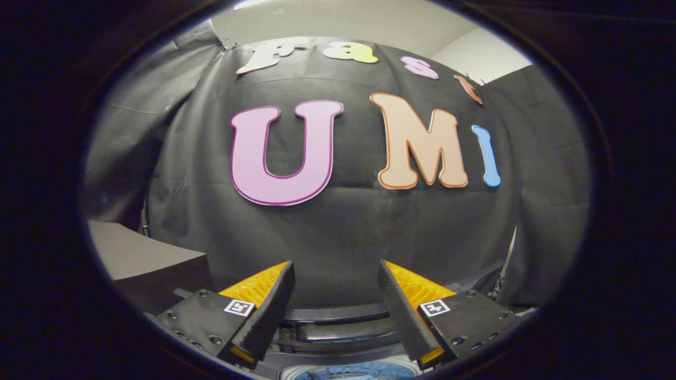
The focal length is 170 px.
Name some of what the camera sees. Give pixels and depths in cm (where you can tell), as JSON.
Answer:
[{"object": "booth wall", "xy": [338, 232], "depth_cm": 37.5}, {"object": "clothes", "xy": [359, 371]}, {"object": "washing machine", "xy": [338, 327]}]

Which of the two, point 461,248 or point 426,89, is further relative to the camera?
point 426,89

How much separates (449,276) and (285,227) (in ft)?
1.637

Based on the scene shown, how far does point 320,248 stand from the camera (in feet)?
1.204

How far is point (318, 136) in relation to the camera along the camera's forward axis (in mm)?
389

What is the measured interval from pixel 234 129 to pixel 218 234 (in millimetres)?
321

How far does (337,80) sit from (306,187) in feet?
1.325

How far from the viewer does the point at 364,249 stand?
0.378 meters

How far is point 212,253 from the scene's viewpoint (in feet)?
1.093

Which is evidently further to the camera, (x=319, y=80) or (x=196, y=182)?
(x=319, y=80)

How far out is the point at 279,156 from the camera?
1.244 feet

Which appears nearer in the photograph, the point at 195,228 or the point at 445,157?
the point at 195,228

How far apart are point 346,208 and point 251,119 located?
0.374 m

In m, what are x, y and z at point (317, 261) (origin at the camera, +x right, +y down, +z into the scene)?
(-0.052, 0.166, 0.363)

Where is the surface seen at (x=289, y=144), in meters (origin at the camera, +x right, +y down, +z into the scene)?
(-0.122, -0.145, 0.385)

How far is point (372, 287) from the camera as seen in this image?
370 mm

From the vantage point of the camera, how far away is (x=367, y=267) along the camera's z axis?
374mm

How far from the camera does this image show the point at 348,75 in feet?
1.427
